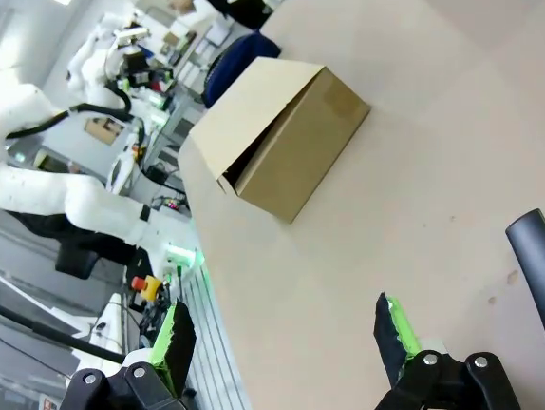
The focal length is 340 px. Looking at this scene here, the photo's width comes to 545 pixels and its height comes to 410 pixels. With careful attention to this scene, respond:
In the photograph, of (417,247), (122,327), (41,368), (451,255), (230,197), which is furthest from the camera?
(41,368)

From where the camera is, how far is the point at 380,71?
1.430 ft

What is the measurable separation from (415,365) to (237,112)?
434 millimetres

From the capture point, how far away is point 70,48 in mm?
4622

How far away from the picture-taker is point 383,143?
0.38 metres

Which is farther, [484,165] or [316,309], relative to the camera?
[316,309]

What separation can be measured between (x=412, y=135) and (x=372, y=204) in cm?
8.6

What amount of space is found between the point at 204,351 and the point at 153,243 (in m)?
0.33

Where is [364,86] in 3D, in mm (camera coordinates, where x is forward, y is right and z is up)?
(452, 128, 166)

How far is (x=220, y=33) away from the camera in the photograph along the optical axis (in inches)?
194.42

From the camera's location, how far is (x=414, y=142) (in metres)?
0.34

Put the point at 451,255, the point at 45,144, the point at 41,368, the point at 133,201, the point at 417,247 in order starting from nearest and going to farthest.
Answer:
the point at 451,255
the point at 417,247
the point at 133,201
the point at 41,368
the point at 45,144

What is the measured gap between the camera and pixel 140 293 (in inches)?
42.70

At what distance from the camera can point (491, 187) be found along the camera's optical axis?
0.817ft

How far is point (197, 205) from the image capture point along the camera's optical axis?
74.1 cm

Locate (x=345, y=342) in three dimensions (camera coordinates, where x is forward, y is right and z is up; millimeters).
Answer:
(303, 68, -129)

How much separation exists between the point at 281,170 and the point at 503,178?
0.25 metres

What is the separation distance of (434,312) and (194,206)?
59.2 centimetres

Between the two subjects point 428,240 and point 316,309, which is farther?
point 316,309

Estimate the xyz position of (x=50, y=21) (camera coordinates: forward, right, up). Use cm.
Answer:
(339.7, -290.8, 239.1)

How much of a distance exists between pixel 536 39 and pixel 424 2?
219 mm

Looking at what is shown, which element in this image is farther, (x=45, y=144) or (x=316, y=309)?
(x=45, y=144)

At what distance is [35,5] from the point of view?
2636mm
